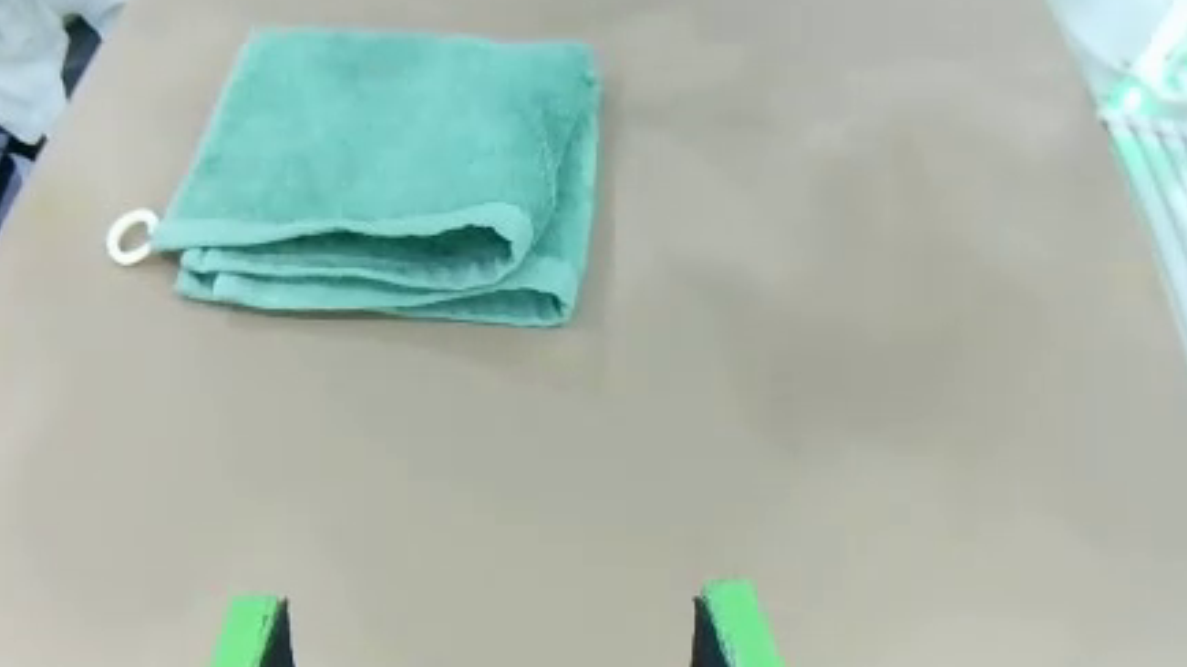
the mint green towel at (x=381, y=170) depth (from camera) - 0.468 metres.
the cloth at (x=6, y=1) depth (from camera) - 1.242 metres.
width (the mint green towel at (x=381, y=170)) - 0.191 metres.
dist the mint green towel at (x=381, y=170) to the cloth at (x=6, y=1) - 1.096 metres.
